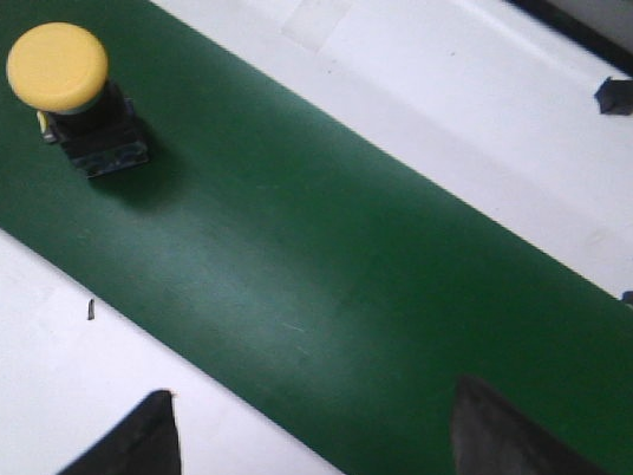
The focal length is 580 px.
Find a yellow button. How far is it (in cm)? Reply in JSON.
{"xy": [57, 65], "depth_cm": 23.2}
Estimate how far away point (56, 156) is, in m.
0.299
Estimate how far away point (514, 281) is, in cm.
29.1
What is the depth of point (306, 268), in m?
0.290
